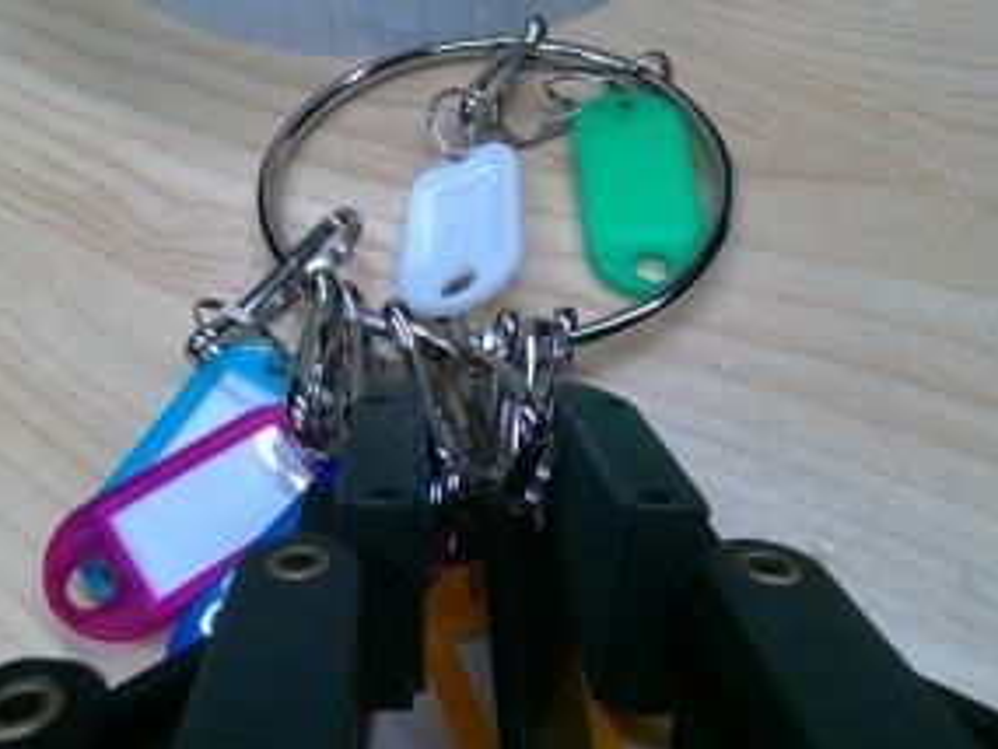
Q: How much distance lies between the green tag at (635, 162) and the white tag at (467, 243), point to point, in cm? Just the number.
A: 3.8
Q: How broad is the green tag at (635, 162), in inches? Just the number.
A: 0.8
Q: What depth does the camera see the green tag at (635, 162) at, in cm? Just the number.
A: 14.4
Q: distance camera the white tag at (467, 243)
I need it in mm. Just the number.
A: 135
